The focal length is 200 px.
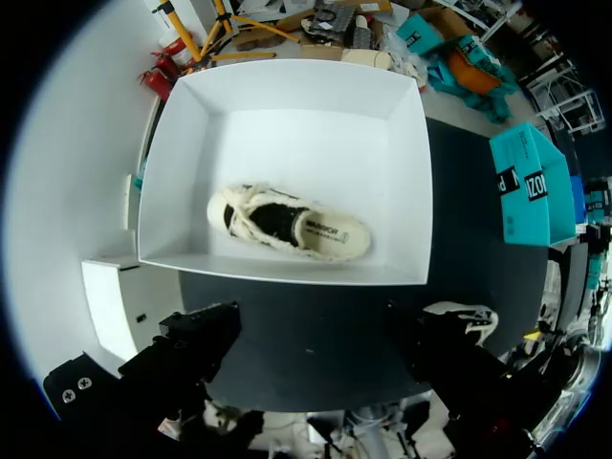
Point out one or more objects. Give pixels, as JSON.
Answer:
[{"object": "table shoe", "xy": [463, 321]}]

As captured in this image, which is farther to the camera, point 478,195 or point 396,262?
point 478,195

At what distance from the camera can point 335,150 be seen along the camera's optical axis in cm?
34.2

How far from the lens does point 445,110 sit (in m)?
1.061

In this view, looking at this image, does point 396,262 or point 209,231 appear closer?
point 396,262

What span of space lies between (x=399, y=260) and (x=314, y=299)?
161 mm

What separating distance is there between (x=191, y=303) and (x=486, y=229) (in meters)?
0.681

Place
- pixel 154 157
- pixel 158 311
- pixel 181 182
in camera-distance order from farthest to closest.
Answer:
pixel 158 311 > pixel 181 182 > pixel 154 157

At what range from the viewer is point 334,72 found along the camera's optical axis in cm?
22.3

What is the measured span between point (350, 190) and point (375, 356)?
33.3cm

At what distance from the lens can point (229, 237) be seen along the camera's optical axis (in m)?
0.342

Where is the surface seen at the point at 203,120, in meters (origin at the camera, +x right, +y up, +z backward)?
(-0.221, 0.233, -0.319)

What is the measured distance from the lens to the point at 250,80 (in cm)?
24.6

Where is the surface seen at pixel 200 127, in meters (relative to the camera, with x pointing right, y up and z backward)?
(-0.221, 0.214, -0.315)

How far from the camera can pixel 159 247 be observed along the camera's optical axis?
0.813ft

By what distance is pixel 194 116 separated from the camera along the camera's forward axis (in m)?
0.284

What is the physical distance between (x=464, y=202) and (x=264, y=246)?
1.405ft

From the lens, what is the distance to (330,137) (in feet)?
1.121
